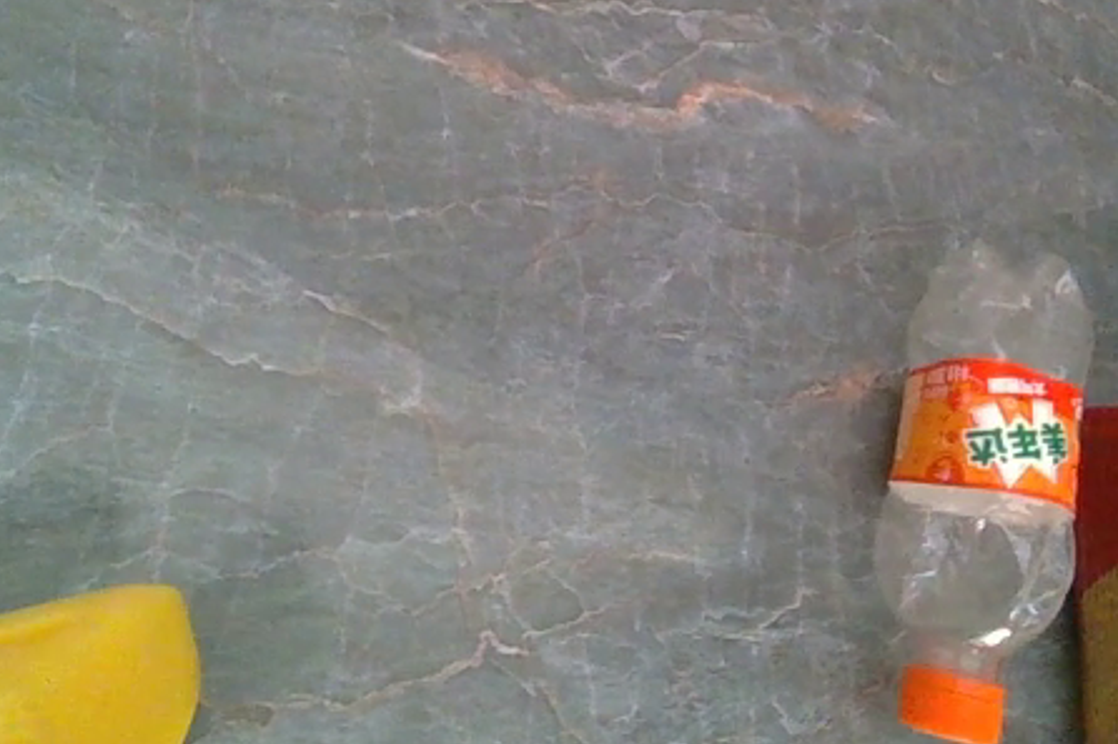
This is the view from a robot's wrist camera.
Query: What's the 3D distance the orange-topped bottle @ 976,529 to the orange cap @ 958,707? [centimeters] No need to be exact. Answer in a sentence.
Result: Taking depth into account, the orange-topped bottle @ 976,529 and the orange cap @ 958,707 are 5 centimeters apart.
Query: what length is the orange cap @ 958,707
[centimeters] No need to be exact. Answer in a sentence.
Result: The actual length of the orange cap @ 958,707 is close to 3 centimeters.
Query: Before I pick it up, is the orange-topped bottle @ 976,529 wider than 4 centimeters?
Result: yes
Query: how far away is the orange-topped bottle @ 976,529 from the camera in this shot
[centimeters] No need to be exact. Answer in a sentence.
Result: In this image, the depth of the orange-topped bottle @ 976,529 is roughly 30 centimeters.
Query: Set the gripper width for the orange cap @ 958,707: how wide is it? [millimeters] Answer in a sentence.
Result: The true width of the orange cap @ 958,707 is 18 millimeters.
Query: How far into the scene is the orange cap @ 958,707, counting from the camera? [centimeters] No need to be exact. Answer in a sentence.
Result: From the lens, the orange cap @ 958,707 is about 29 centimeters away.
